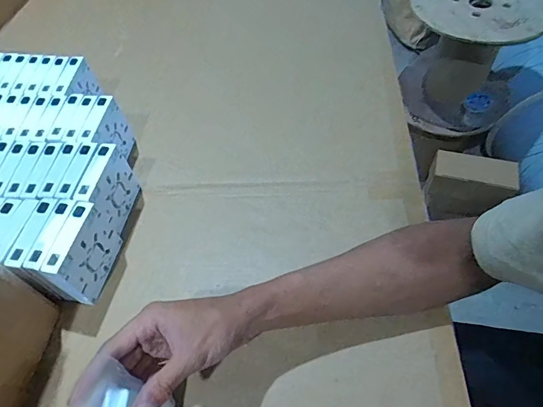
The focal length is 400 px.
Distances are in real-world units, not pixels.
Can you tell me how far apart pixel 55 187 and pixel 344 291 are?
339mm

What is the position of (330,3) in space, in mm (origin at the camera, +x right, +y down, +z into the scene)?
(128, -437, 869)

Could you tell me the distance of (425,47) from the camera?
5.956 feet

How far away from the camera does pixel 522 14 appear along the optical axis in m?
0.99

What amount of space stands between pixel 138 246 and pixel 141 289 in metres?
0.06

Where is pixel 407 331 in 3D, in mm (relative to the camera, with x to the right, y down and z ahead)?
(142, 133, 416)

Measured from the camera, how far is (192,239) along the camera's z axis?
1.647ft

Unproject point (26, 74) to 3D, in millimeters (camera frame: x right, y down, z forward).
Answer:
(-353, -186, 574)

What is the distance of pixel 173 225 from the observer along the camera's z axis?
0.51 metres

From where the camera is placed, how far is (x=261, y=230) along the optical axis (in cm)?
50.6

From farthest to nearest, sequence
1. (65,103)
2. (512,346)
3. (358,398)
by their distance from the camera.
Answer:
(65,103) > (512,346) > (358,398)

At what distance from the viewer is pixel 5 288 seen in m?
0.38

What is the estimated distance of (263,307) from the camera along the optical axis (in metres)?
0.36

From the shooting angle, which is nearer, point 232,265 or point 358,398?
point 358,398

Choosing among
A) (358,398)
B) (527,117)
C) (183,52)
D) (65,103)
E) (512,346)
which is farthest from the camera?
(527,117)

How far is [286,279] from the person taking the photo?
38.1 cm

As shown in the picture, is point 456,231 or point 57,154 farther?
point 57,154

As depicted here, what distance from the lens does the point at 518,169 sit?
3.551ft

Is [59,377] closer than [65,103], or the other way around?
[59,377]

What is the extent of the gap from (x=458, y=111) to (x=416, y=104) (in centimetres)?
12.1

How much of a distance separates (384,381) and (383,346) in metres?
0.03

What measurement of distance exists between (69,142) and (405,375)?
0.47m

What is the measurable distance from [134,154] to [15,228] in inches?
8.27
